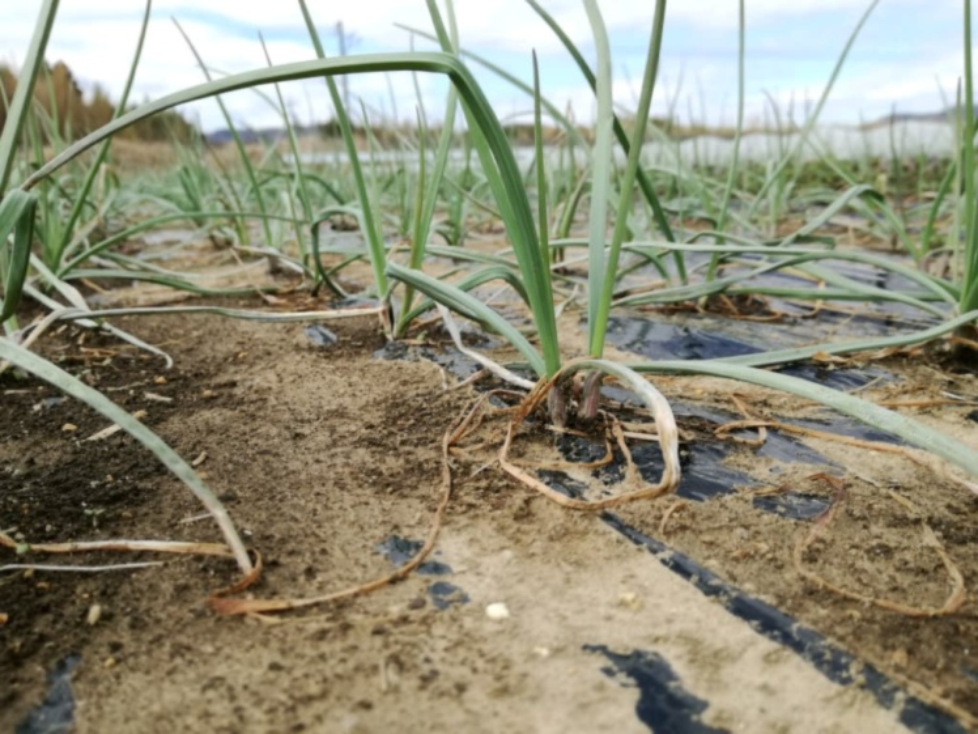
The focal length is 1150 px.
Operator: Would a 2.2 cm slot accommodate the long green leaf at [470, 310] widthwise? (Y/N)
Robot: Y
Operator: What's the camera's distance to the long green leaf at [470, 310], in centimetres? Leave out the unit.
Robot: 64.1
